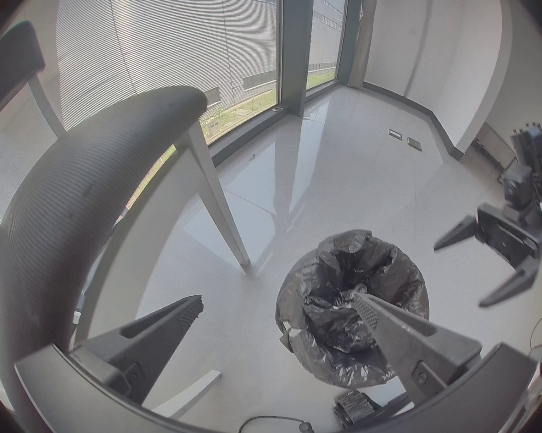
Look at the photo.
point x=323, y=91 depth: 1364 mm
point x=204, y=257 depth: 488 mm
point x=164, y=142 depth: 89 mm
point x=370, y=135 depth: 916 mm
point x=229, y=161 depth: 739 mm
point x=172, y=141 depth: 96 mm
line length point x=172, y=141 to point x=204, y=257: 455 mm
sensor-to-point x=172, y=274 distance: 453 mm
